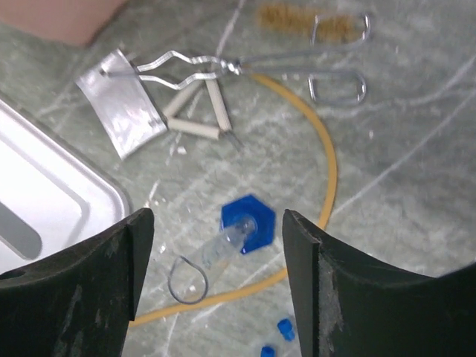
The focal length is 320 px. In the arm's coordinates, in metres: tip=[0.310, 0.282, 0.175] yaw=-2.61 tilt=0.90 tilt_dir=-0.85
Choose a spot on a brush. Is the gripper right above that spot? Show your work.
Brush: at (283, 18)
Where the gripper would land: (263, 197)
Offset right in the image ≈ 0.020 m
Offset up in the image ≈ 0.164 m
Image right, in the arm's axes = (cos(yaw), sin(yaw)) = (cos(-2.61), sin(-2.61)) = (-0.862, -0.507)
Image up, in the arm's axes = (-sin(yaw), cos(yaw)) = (0.507, -0.862)
Move = offset right · image right + offset up · image up = 0.020 · (-0.862, -0.507) + 0.164 · (0.507, -0.862) = (0.066, -0.152) m
Target = tip + move = (0.310, 0.282) + (0.066, -0.152) = (0.376, 0.130) m
Distance to move = √(0.066² + (-0.152)²) = 0.166 m
Lined up (within 0.02 m)? 0.166 ≥ 0.02, so no
